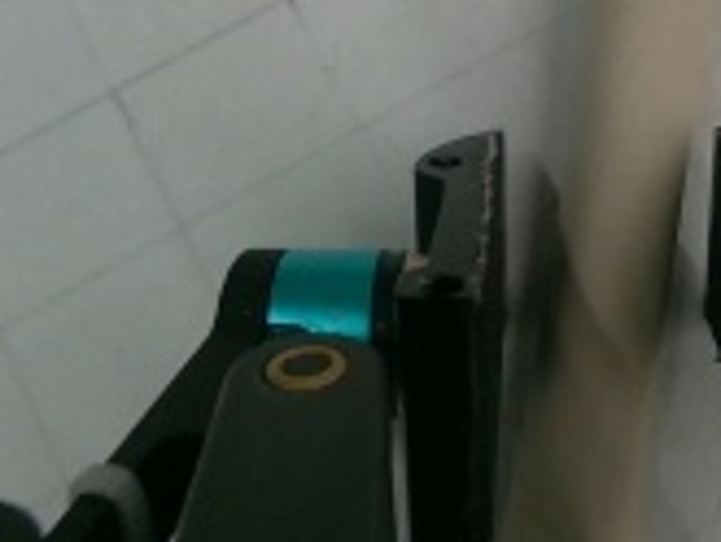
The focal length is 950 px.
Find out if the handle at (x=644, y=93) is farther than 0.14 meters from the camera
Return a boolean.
false
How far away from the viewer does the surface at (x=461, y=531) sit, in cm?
7.5 centimeters
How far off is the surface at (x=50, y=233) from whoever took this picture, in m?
0.120 meters
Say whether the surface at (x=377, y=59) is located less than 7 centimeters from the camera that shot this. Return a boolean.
false
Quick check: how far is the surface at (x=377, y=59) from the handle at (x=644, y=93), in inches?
1.4 inches
